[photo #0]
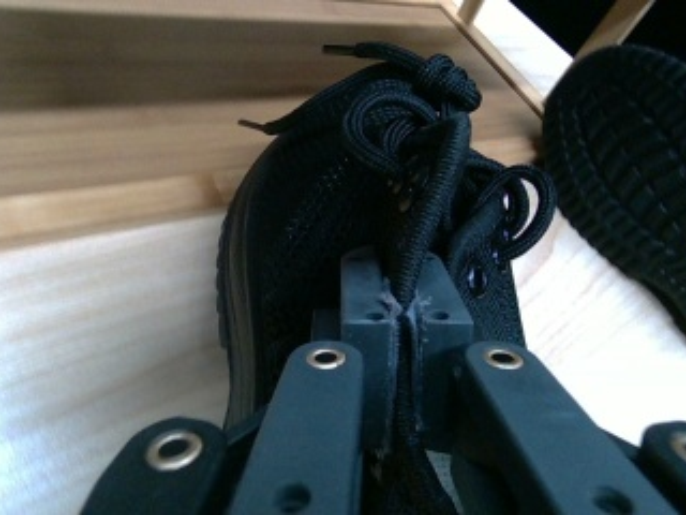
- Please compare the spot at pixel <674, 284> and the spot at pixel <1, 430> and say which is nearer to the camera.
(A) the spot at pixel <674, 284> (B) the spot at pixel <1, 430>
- B
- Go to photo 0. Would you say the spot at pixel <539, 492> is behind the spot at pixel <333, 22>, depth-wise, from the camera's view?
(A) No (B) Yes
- A
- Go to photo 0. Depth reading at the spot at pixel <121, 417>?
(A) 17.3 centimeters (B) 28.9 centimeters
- A
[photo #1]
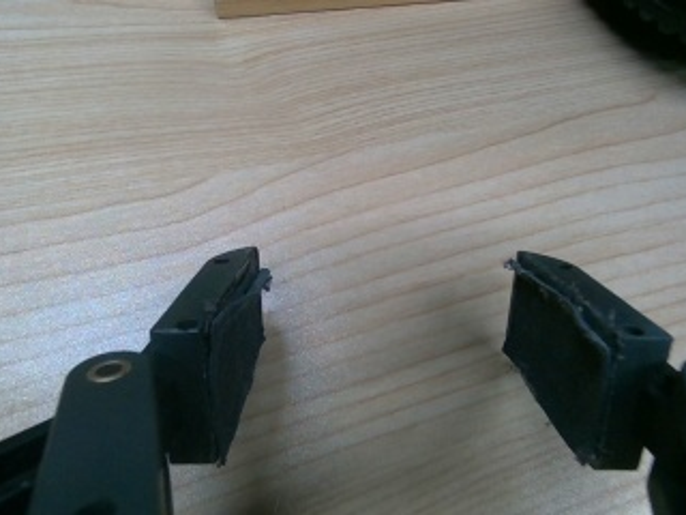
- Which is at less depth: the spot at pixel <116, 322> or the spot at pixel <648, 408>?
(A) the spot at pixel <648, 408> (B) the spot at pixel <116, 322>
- A
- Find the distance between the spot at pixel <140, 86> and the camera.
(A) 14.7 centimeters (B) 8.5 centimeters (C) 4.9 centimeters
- A
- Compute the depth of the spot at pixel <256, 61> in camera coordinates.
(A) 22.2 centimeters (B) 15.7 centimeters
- B
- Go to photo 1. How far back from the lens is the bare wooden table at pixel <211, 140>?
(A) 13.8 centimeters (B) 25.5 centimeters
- A
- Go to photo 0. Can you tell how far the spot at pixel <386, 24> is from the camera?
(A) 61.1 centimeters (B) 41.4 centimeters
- B
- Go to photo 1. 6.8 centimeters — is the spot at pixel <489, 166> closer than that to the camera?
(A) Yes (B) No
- B
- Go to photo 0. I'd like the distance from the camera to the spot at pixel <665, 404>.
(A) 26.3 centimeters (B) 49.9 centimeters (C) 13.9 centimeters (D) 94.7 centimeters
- A
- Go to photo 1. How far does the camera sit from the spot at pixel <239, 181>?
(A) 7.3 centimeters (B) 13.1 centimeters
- B
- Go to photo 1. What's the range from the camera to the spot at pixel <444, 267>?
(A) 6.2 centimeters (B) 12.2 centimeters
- B
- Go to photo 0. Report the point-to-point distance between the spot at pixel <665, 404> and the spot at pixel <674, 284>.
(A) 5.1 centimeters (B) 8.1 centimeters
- B
